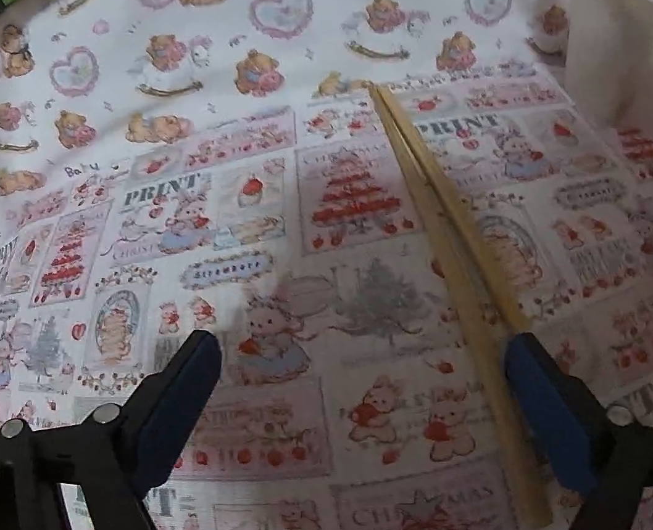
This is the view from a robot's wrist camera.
From where this photo was taken, how far away is the spot at pixel (144, 23) in mm? Return JSON. Answer: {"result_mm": 161}
How far into the scene is the spot at pixel (457, 435), counting from the camera in mm? Return JSON. Answer: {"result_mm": 106}
the spot at pixel (265, 265) vs the spot at pixel (400, 129), which is further away
Return JSON. Answer: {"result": "spot at pixel (400, 129)"}
How far apart, point to point, are the spot at pixel (379, 211) and the spot at pixel (648, 307) in mm? Return JSON. Answer: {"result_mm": 125}
Taking depth into account, what's the distance between the spot at pixel (400, 129) and the spot at pixel (265, 265) in mm? Return JSON. Answer: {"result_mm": 104}
